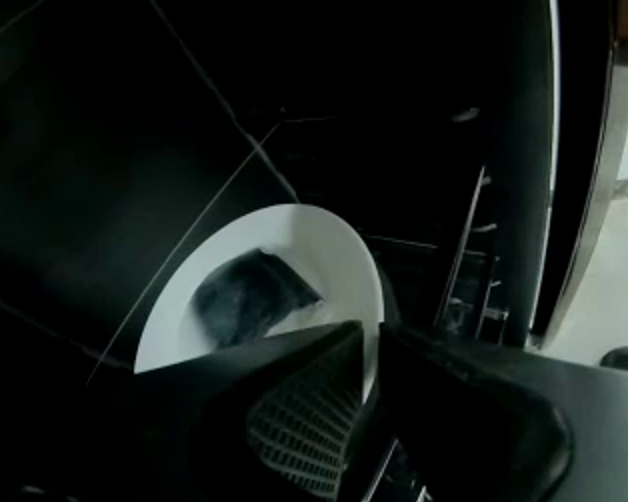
### Locate a plate and estimate the distance from the camera (m).
(303, 255), 0.156 meters

